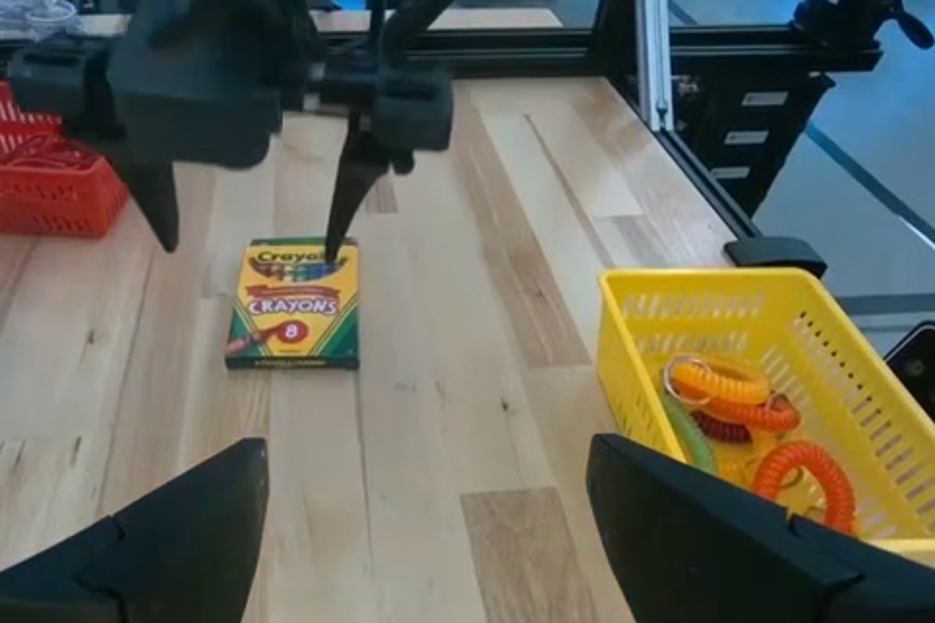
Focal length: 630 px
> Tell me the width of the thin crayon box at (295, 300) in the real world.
71 mm
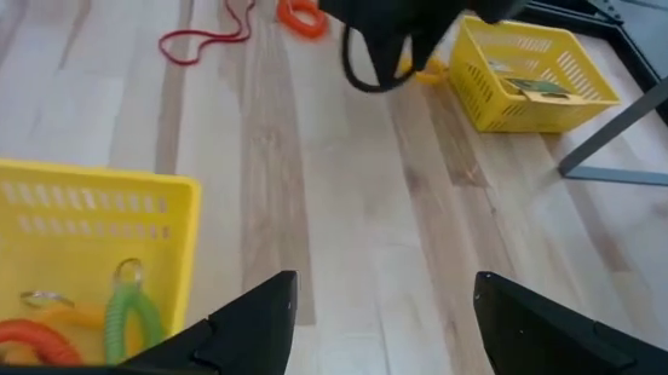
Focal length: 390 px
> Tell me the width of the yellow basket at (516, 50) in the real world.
163 mm
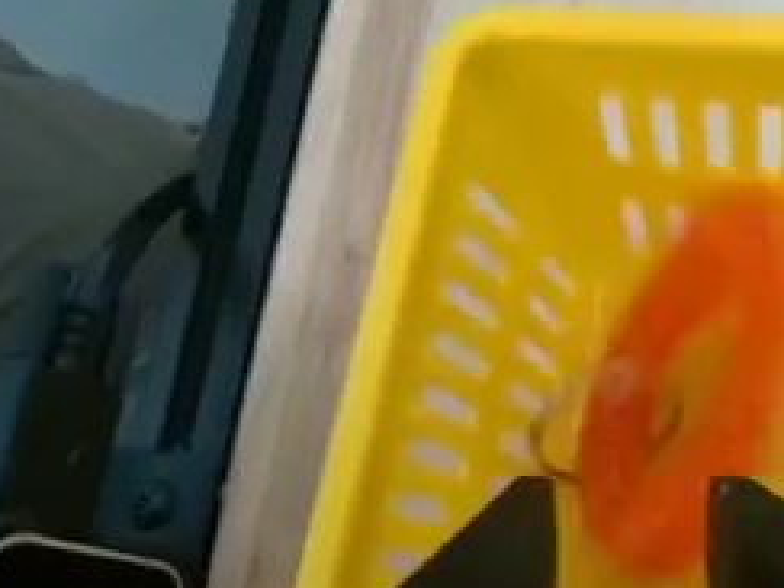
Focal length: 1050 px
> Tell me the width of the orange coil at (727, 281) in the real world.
29 mm
